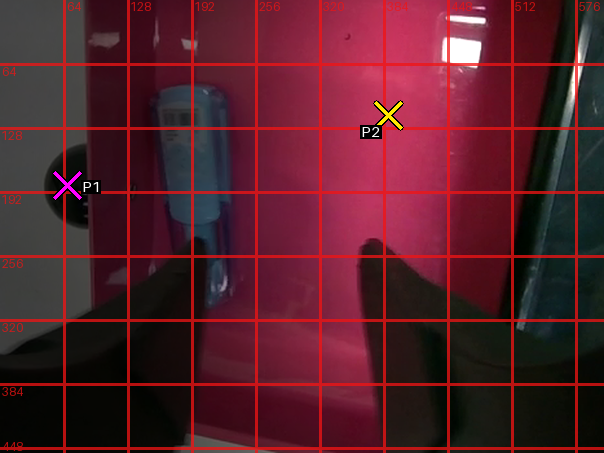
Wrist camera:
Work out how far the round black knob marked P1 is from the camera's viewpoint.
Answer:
I'd say 7.1 inches.
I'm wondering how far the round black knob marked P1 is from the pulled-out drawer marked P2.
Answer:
Estimated: 4.5 inches.
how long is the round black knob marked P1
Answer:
Estimated 1.0 inches.
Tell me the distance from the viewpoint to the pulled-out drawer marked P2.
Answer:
Roughly 6.8 inches from the viewpoint.
